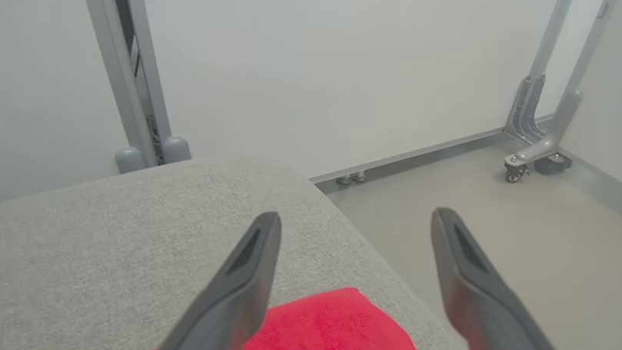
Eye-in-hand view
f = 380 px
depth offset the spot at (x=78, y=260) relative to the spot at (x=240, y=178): -0.096 metres
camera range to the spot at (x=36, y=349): 0.211 metres
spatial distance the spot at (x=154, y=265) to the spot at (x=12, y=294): 0.080 metres
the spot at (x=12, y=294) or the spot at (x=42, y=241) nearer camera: The spot at (x=12, y=294)
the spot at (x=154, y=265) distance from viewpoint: 0.265 metres
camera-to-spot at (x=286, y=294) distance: 0.248 metres
